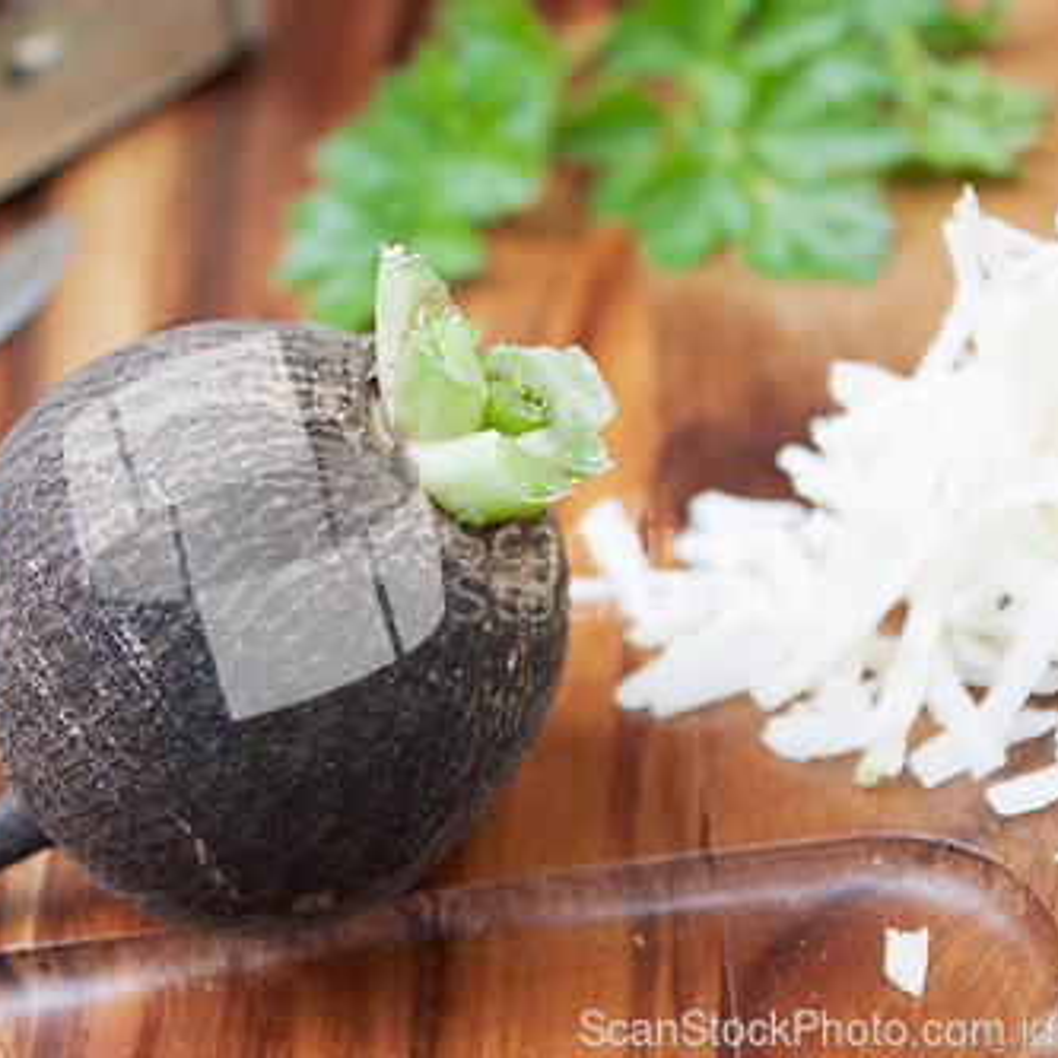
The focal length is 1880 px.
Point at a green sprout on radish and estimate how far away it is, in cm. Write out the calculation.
Pixel: (481, 405)
Edge pixels: (376, 297), (570, 490)
Span in the image = sqrt((570 - 376)**2 + (490 - 297)**2) = 274 px
Actual span ~ 3.5 cm
Depth = focal length * actual span / span in the image = 1880 * 3.5 / 274 = 24.0 cm
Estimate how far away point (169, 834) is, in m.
0.24
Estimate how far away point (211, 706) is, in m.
0.23
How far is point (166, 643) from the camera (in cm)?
23.1
